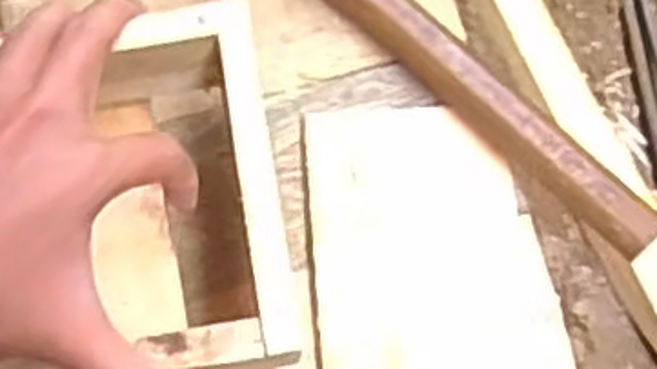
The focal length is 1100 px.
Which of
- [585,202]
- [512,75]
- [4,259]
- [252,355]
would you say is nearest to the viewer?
[4,259]

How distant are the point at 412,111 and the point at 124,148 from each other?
0.176 metres

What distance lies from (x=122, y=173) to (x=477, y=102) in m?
0.188

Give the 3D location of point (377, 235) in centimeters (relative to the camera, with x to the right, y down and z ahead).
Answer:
(2.3, 2.4, 52.1)

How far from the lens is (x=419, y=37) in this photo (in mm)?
528

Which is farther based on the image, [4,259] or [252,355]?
[252,355]

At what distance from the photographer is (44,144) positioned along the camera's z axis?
394mm

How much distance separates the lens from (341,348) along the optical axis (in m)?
0.508

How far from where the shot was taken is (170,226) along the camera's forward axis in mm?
502

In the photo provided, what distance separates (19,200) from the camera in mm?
373

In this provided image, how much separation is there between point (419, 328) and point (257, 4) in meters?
0.184

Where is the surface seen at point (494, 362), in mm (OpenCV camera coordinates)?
(75, 81, 505)

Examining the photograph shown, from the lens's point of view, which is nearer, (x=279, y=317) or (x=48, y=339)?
(x=48, y=339)

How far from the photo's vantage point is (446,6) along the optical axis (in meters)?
0.562

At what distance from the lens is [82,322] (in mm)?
394

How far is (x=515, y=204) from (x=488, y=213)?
14 mm

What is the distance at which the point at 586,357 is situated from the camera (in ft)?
2.044

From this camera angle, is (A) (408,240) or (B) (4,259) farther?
(A) (408,240)

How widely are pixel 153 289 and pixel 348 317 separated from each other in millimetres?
91

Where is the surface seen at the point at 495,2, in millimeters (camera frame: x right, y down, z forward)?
(98, -107, 654)

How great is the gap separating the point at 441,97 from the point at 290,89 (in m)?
0.075

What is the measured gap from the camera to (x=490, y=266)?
20.46 inches

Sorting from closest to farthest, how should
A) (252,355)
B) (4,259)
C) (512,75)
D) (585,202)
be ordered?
1. (4,259)
2. (252,355)
3. (585,202)
4. (512,75)
